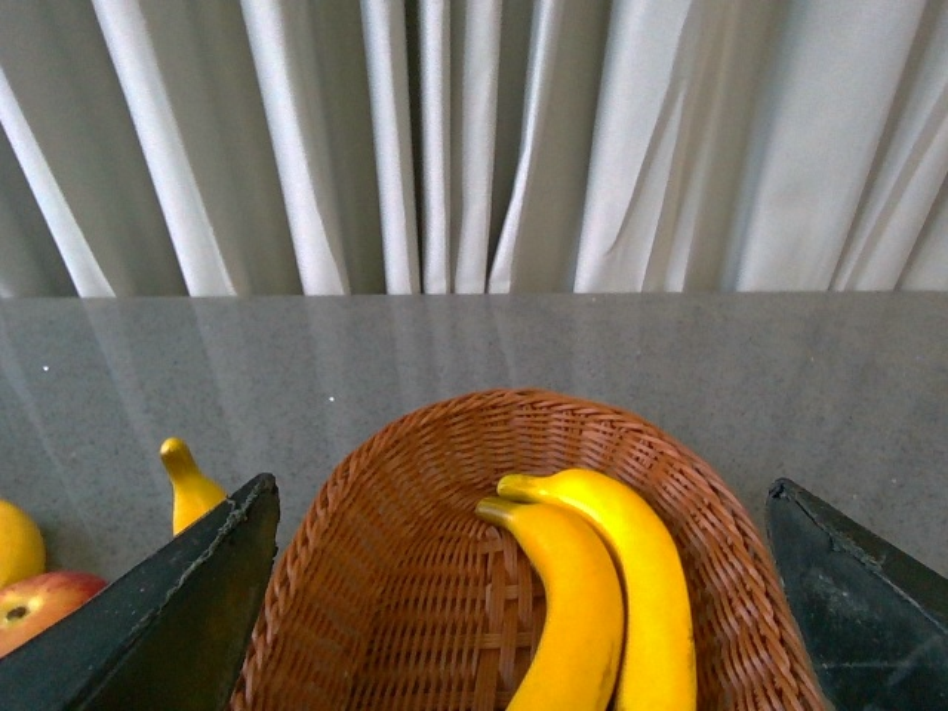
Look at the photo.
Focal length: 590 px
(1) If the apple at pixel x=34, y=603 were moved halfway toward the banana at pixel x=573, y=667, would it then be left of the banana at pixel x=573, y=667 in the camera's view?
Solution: Yes
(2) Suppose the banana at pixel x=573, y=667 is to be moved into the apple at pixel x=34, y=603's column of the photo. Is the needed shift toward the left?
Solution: Yes
